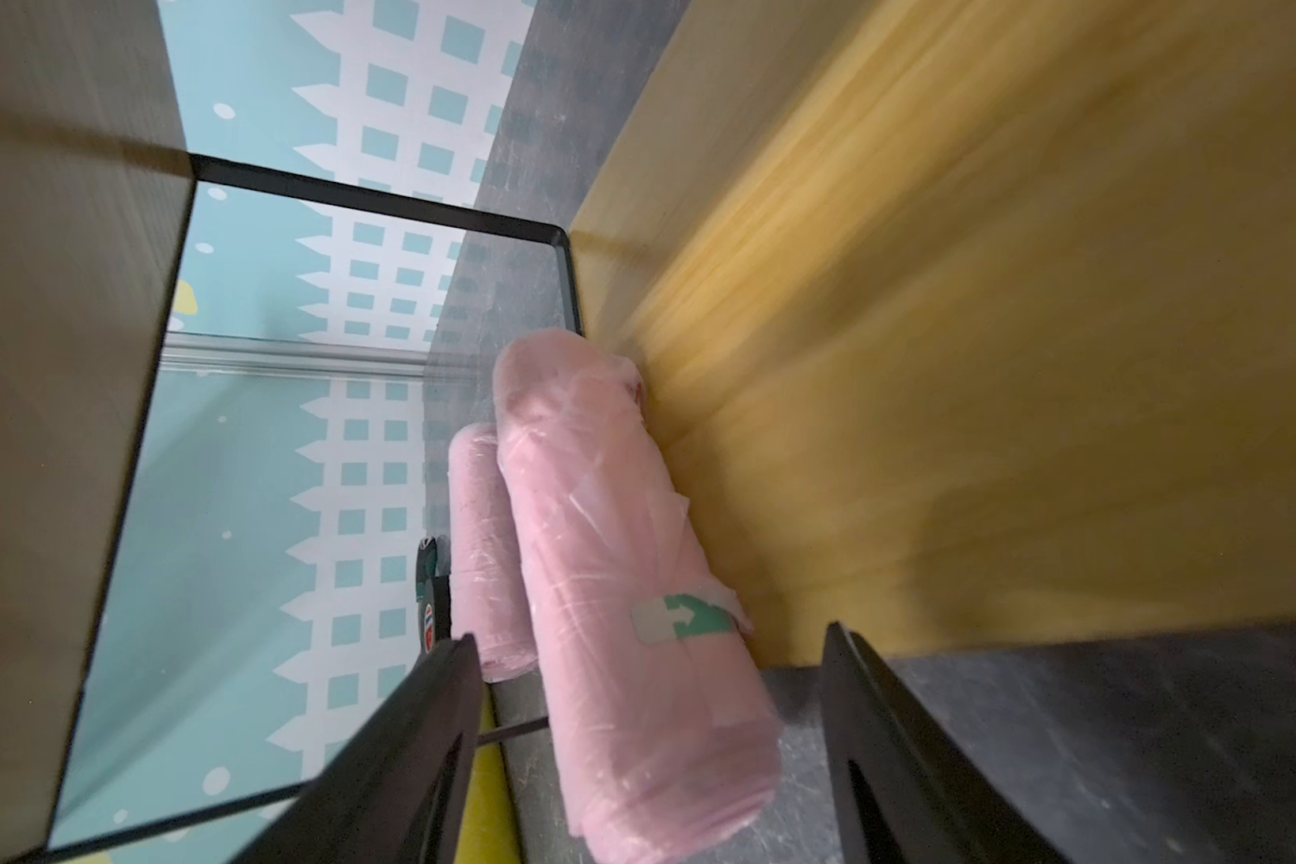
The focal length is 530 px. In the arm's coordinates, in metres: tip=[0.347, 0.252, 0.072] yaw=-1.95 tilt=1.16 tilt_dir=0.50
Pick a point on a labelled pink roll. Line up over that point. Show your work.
Labelled pink roll: pixel (662, 712)
Spot straight below the gripper: (844, 640)
Gap right in the image ≈ -0.018 m
Gap up in the image ≈ -0.014 m
Image right, in the arm's axes = (cos(yaw), sin(yaw)) = (cos(-1.95), sin(-1.95)) = (-0.370, -0.929)
Image up, in the arm's axes = (-sin(yaw), cos(yaw)) = (0.929, -0.370)
Move = gap right × image right + gap up × image up = -0.018 × (-0.370, -0.929) + (-0.014) × (0.929, -0.370) = (-0.006, 0.022) m
New position = tip + move = (0.347, 0.252) + (-0.006, 0.022) = (0.341, 0.274) m
Length of the move = √((-0.006)² + 0.022²) = 0.023 m
Lined up to begin with (within 0.02 m)? 0.023 ≥ 0.02, so no
